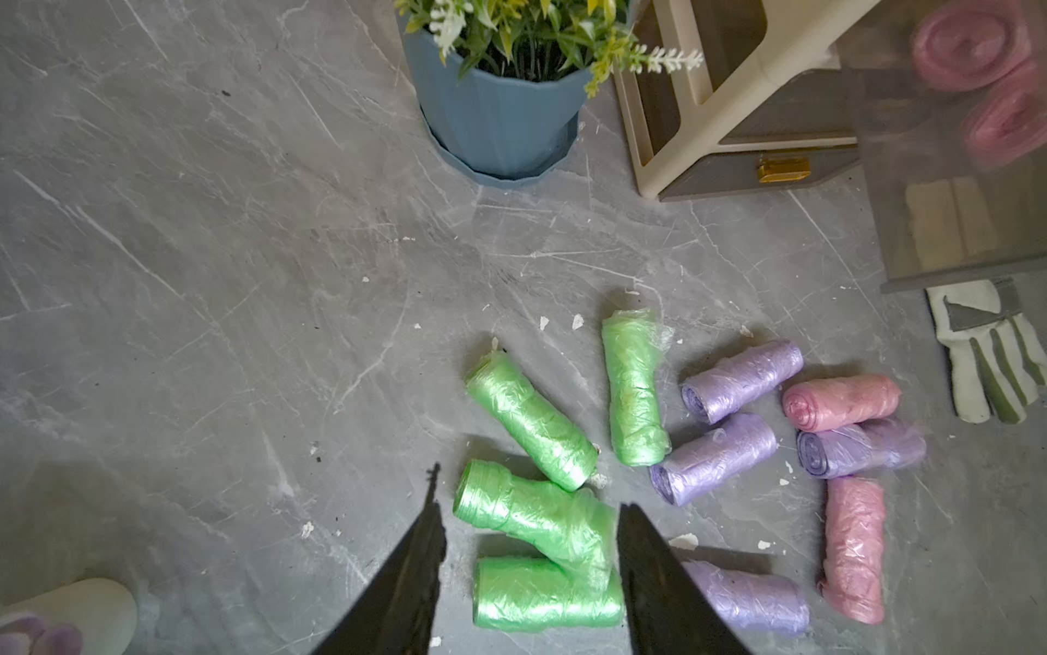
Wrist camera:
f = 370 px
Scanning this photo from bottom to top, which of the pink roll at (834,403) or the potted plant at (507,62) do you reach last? The potted plant.
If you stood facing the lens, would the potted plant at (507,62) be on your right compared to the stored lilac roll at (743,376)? Yes.
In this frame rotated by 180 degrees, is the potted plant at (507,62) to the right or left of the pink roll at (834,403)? Right.
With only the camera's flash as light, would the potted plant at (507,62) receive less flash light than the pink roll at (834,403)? No.
